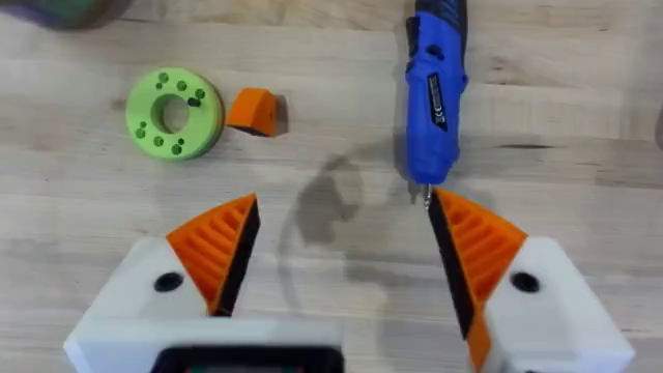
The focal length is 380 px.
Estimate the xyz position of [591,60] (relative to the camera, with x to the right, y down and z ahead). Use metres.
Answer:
(0.244, -0.115, 0.361)

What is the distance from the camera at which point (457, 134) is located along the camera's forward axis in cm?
33.6

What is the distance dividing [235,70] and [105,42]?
13.6cm

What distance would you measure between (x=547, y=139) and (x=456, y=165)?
0.09 metres

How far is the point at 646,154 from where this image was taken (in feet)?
1.19

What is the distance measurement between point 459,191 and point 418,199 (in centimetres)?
4.1

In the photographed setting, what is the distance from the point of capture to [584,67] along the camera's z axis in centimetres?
36.2

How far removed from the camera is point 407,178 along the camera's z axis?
0.37 meters

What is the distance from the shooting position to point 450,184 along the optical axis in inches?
14.52

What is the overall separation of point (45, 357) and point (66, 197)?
0.556ft

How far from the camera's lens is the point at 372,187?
1.223ft

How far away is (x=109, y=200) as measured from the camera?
0.39m

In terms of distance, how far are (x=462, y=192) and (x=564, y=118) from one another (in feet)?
0.39

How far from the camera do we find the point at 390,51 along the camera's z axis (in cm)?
36.8

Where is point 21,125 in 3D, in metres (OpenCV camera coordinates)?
(-0.321, -0.056, 0.386)

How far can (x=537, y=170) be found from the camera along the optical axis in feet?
1.20

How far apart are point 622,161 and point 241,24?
0.39 metres

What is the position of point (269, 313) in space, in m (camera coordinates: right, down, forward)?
(-0.067, 0.133, 0.381)
